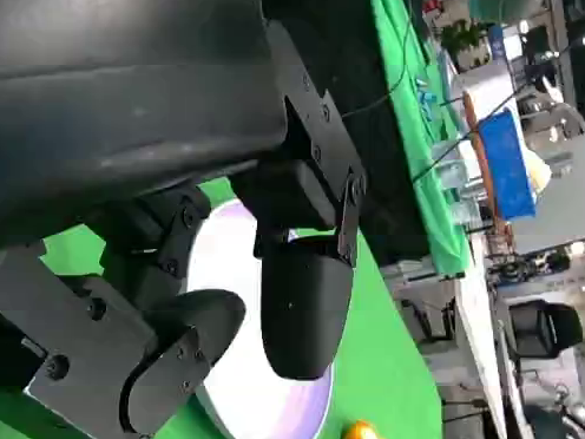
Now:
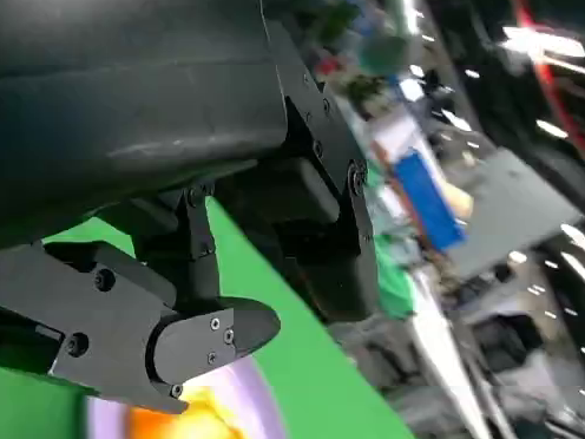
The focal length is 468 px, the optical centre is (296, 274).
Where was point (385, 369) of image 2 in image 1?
[415, 327]
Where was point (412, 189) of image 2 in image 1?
[491, 150]
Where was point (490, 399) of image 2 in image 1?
[511, 379]
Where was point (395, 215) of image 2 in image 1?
[469, 173]
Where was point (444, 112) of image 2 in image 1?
[542, 78]
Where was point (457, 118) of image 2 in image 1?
[553, 87]
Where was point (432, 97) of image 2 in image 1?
[533, 59]
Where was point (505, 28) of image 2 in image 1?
out of view
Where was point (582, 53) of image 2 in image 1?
out of view
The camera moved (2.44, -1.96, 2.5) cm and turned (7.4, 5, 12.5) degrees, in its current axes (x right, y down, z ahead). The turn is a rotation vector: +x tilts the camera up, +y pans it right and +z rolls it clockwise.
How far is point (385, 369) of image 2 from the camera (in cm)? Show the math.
Same point in image 1: (415, 327)
Lens distortion: small
With the camera's turn undone = (415, 327) rotated by (-7.4, -5, -12.5) degrees = (390, 364)
Disparity in x = 390 - 385 = 5 px, too small to triangulate
Estimated depth: about 292.4 cm
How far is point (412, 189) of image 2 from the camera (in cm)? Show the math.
Same point in image 1: (491, 150)
Lens distortion: small
With the camera's turn undone = (491, 150) rotated by (-7.4, -5, -12.5) degrees = (417, 183)
Disparity in y = 183 - 189 = -6 px, too small to triangulate
Estimated depth: about 101.4 cm
